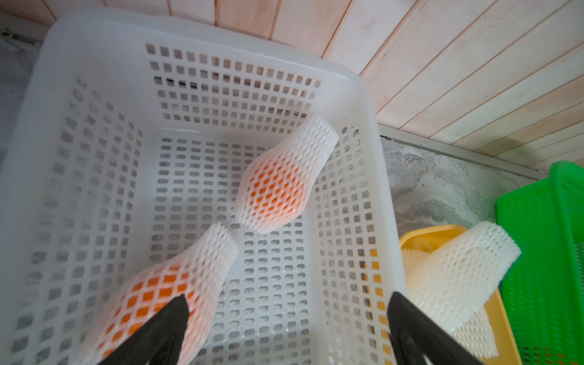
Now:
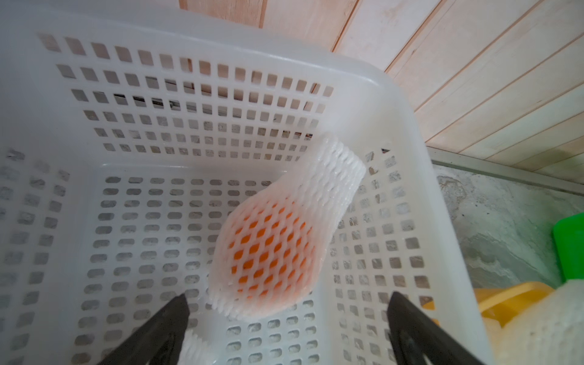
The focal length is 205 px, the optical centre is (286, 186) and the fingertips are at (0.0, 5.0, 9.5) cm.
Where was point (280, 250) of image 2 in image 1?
[282, 183]
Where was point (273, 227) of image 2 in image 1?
[278, 169]
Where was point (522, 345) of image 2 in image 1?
[439, 261]
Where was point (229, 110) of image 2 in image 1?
[250, 94]
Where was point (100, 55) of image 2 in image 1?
[177, 56]
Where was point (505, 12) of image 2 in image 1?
[447, 30]
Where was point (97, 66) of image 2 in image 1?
[173, 63]
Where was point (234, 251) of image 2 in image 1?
[254, 183]
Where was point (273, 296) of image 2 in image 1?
[277, 210]
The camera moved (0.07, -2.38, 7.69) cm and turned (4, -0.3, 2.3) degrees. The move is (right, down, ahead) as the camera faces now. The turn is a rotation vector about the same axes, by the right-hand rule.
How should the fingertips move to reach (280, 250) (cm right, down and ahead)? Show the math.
Same point in image 1: (282, 183)
Lens distortion: small, but non-square pixels can throw off triangulation
Estimated depth ≈ 12.3 cm
Right of the camera ≈ -0.4 cm
Down from the camera ≈ 3.6 cm
From the fingertips = (right, down, depth) - fingertips = (-0.4, 3.6, 12.3) - (0.0, 5.0, 9.5) = (-0.4, -1.4, 2.8) cm
Would closing now pinch that exact spot? no
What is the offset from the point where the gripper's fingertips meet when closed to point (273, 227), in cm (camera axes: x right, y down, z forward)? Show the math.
Same point in image 1: (278, 169)
Lens distortion: small, but non-square pixels can throw off triangulation
Estimated depth ≈ 12.5 cm
Right of the camera = (x - centre x) · depth / focal length = (273 - 286) · 12.5 / 205 = -0.8 cm
Down from the camera = (y - centre y) · depth / focal length = (227 - 186) · 12.5 / 205 = 2.5 cm
From the fingertips = (right, down, depth) - fingertips = (-0.8, 2.5, 12.5) - (0.0, 5.0, 9.5) = (-0.8, -2.5, 3.0) cm
Would closing now pinch that exact spot? no
